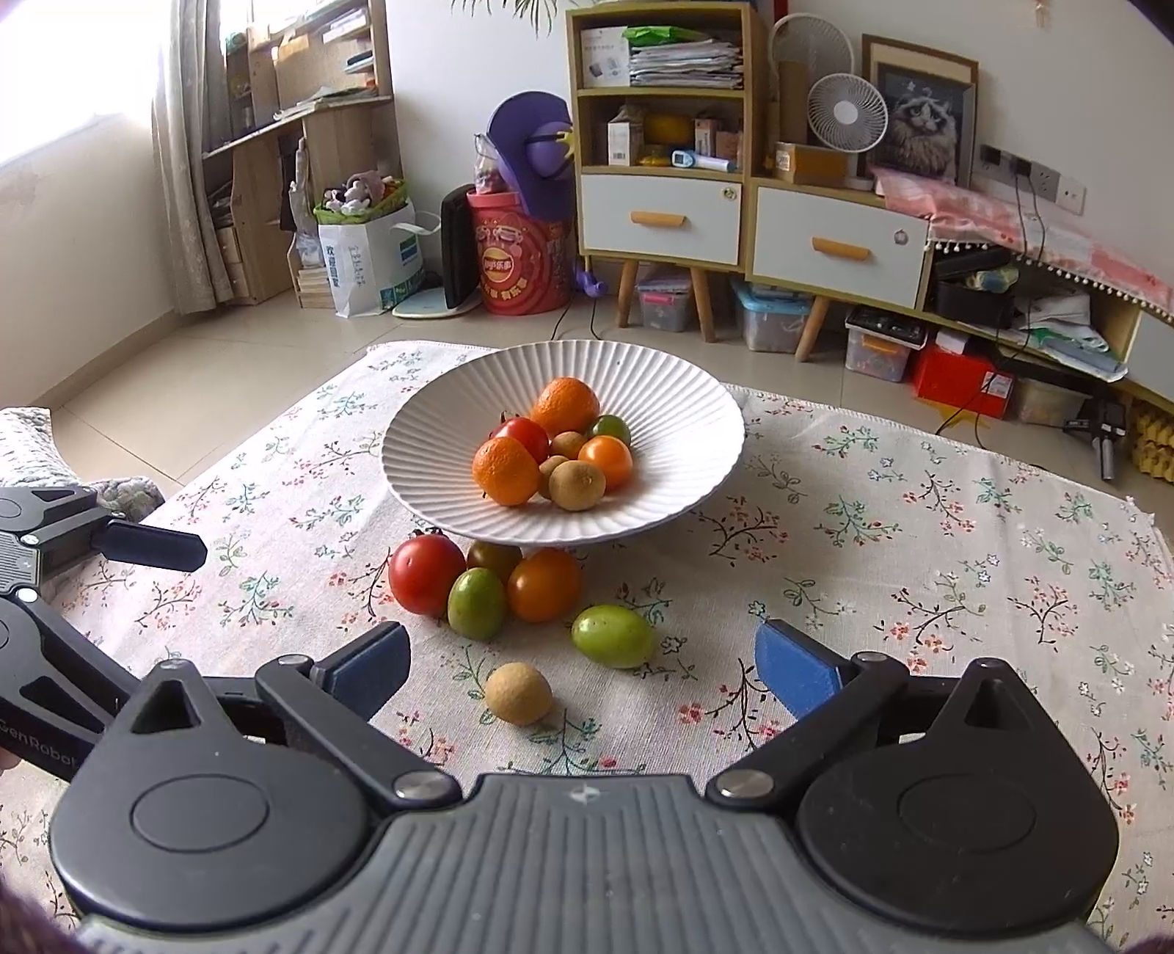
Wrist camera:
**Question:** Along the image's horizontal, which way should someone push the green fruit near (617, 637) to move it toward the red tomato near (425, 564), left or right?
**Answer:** left

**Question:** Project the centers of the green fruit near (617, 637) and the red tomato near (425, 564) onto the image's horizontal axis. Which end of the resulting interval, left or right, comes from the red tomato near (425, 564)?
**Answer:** left

